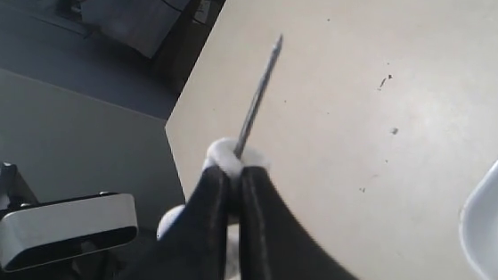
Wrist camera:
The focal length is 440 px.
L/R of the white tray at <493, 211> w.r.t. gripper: Right
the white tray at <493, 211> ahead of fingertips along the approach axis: 10.4cm
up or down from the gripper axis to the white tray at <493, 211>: Down
